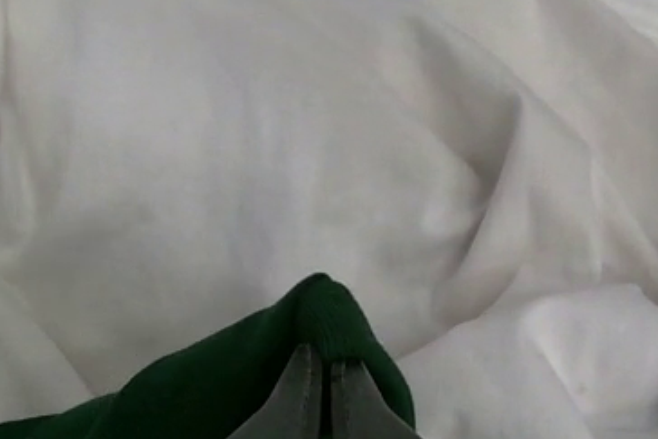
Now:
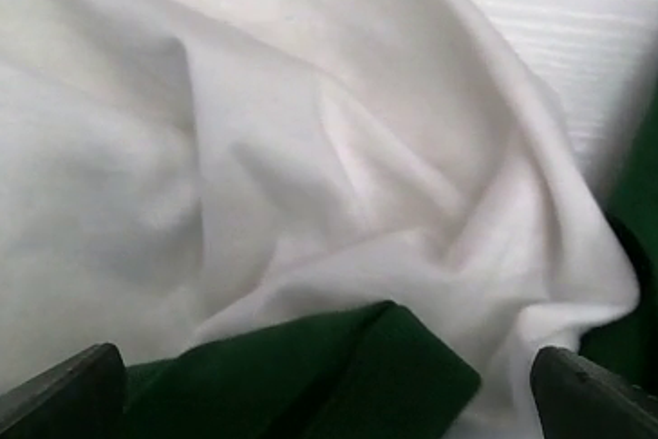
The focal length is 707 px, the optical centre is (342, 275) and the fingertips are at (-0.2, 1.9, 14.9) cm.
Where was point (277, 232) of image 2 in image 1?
[522, 263]
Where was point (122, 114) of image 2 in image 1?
[436, 139]
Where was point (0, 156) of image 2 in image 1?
[343, 145]
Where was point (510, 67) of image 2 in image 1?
out of view
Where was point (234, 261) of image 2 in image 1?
[486, 276]
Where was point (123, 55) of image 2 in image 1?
[455, 95]
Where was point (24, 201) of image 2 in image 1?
[345, 184]
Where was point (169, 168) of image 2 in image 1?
[457, 190]
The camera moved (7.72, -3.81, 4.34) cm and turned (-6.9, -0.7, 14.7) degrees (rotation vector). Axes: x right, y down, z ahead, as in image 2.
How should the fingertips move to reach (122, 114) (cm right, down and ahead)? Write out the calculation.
Same point in image 1: (436, 139)
Lens distortion: small
With the camera's turn undone = (436, 139) rotated by (6.9, 0.7, -14.7) degrees = (398, 27)
Disparity in x = 398 - 122 = 276 px
Pixels from centre = 398 - 342 = 56 px
Depth = (focal length * move right - pixels from centre * move ahead) / disparity = (707 * 7.72 - 56 * 4.34) / 276 = (5458.04 - 243.04) / 276 = 5215 / 276 = 18.9 cm
Right of the camera = (x - centre x) * depth / focal length = (122 - 342) * 18.9 / 707 = -5.9 cm
Down from the camera = (y - centre y) * depth / focal length = (114 - 275) * 18.9 / 707 = -4.3 cm
From the fingertips = (right, down, depth) - fingertips = (-5.9, -4.3, 18.9) - (-0.2, 1.9, 14.9) = (-5.7, -6.2, 4.0) cm
If I closed now, would that point be between the fingertips? no
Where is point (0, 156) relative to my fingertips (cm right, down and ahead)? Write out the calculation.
Same point in image 1: (343, 145)
Lens distortion: small
With the camera's turn undone = (343, 145) rotated by (6.9, 0.7, -14.7) degrees = (307, 59)
Disparity in x = 307 - 0 = 307 px
Pixels from centre = 307 - 342 = -35 px
Depth = (focal length * move right - pixels from centre * move ahead) / disparity = (707 * 7.72 - (-35) * 4.34) / 307 = (5458.04 - (-151.9)) / 307 = 5609.94 / 307 = 18.3 cm
Right of the camera = (x - centre x) * depth / focal length = (0 - 342) * 18.3 / 707 = -8.9 cm
Down from the camera = (y - centre y) * depth / focal length = (156 - 275) * 18.3 / 707 = -3.1 cm
From the fingertips = (right, down, depth) - fingertips = (-8.9, -3.1, 18.3) - (-0.2, 1.9, 14.9) = (-8.7, -5.0, 3.4) cm
If I closed now, would that point be between the fingertips? no
